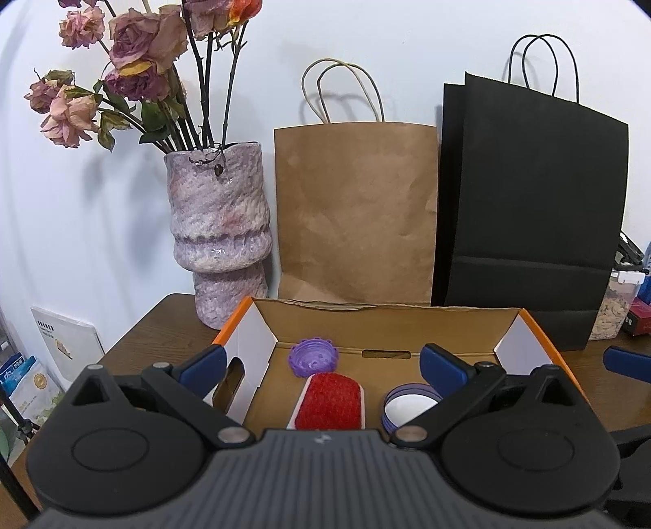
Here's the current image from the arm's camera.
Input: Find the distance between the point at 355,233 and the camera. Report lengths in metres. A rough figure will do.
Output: ~0.36 metres.
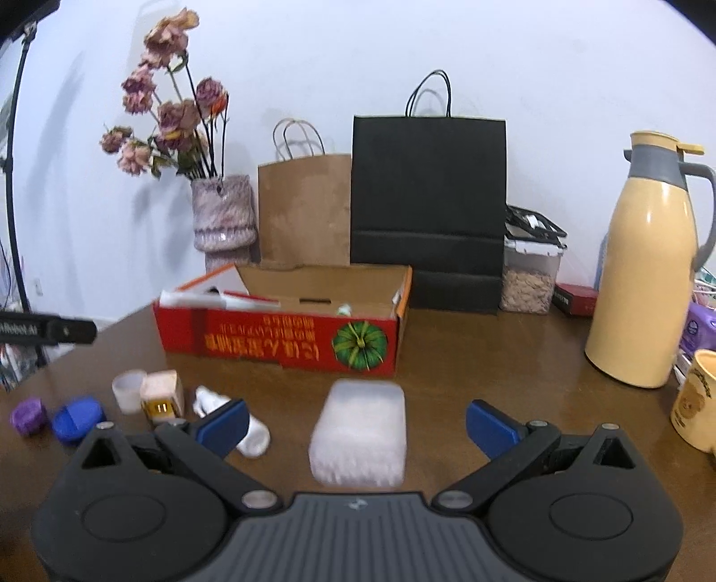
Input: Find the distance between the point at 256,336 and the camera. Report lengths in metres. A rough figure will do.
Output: ~0.36 metres.
